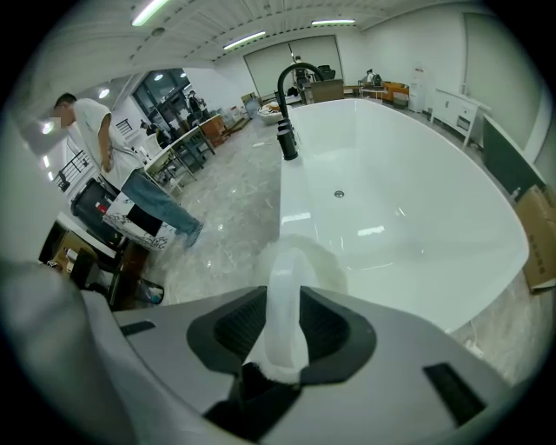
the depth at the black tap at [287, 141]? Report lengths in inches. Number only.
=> 13.8
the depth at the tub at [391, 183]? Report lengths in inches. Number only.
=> 26.6
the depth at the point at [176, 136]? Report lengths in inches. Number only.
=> 180.1
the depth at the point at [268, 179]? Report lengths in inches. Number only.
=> 53.5
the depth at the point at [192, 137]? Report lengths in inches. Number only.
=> 89.5
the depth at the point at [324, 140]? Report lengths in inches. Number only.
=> 41.2
